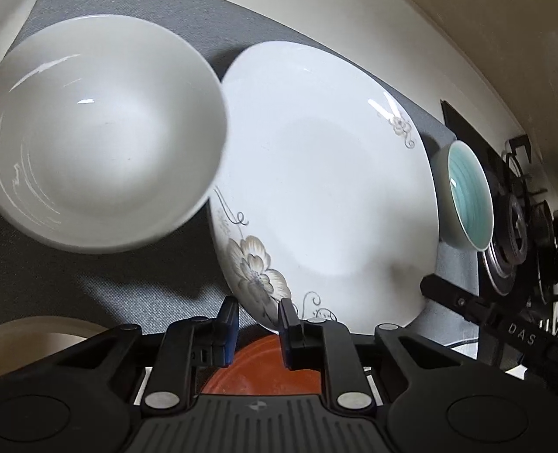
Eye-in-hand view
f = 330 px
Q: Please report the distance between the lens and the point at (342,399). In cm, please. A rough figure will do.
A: 6 centimeters
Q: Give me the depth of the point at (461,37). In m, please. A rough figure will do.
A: 0.40 meters
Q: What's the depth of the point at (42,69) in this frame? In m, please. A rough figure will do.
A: 0.11 meters
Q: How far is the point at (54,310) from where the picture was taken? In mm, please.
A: 134 millimeters
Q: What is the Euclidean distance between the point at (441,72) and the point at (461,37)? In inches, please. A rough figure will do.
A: 3 inches
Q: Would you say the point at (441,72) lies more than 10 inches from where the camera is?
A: yes
